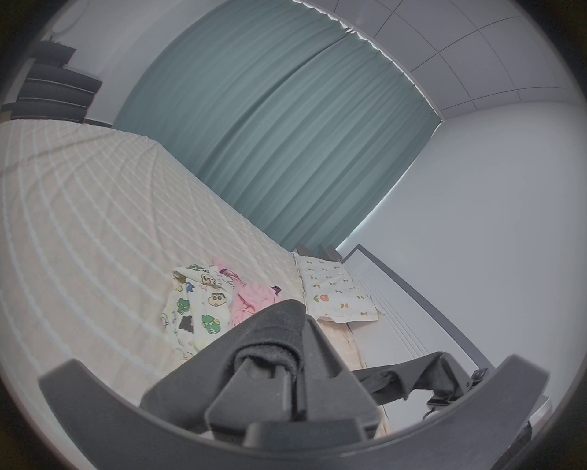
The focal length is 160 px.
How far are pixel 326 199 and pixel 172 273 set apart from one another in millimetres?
1478

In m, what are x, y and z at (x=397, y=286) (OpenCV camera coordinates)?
(0.606, 0.297, 0.787)

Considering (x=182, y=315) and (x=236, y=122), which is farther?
(x=236, y=122)

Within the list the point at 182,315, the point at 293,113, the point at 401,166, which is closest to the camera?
the point at 182,315

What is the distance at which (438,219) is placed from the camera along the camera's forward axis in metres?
0.810

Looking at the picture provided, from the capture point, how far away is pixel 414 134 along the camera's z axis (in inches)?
54.39

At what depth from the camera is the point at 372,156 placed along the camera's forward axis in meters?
1.463

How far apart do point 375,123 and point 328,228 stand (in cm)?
126.0

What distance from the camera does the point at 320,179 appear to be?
152.1 cm

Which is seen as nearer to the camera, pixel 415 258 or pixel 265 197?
pixel 415 258

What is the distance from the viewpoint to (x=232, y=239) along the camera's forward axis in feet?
2.649

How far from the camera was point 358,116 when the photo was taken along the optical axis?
4.373ft

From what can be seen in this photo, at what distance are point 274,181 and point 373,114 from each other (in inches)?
50.82

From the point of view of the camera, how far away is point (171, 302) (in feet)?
0.982

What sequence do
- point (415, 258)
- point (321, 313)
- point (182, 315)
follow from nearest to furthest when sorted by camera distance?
point (182, 315)
point (321, 313)
point (415, 258)

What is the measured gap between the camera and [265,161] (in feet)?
4.737

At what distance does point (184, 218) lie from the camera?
621 millimetres

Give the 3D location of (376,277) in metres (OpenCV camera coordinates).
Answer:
(0.558, 0.282, 0.969)

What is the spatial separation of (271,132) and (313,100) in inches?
21.45

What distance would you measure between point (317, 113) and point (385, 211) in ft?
3.835

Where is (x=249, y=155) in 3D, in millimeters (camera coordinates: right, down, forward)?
(-419, -771, 1416)

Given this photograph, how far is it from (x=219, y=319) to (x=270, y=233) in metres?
1.371
